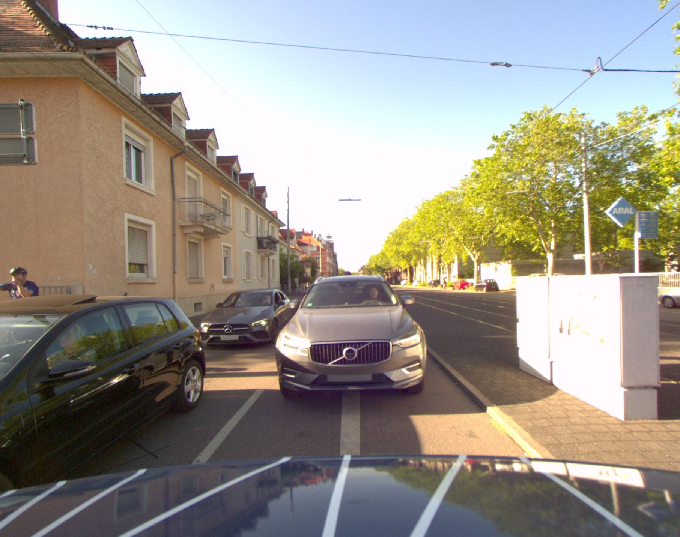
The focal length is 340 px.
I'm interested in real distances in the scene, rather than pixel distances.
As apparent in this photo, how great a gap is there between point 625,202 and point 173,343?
29.5 m

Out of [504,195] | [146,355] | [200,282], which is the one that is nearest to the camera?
[146,355]

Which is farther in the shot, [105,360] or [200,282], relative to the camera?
[200,282]

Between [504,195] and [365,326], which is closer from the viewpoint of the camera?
[365,326]

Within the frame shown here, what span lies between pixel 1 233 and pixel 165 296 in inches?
198

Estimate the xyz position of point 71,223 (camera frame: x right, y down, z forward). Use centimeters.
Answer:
(-723, -119, 947)

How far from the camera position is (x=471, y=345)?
762 cm

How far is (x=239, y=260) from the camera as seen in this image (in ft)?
73.7

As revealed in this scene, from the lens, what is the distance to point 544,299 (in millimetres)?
4383

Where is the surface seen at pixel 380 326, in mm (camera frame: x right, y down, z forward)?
(537, 767, 4411)

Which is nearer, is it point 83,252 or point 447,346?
point 447,346

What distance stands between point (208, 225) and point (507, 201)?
22.6 metres

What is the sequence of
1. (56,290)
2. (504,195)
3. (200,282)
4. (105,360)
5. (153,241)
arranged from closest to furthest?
(105,360) → (56,290) → (153,241) → (200,282) → (504,195)

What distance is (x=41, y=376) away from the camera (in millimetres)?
3011

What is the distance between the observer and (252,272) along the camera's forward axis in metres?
25.3

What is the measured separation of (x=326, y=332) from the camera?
4.27 meters

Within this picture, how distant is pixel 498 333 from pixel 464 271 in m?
61.8

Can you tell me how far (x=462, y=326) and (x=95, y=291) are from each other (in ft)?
36.1

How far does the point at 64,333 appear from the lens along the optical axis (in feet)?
9.35

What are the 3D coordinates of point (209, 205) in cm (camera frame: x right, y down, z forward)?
(-571, -276, 1535)

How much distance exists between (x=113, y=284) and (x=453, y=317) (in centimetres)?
1175

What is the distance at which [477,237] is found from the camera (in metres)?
50.9

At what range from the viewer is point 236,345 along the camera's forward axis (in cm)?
782
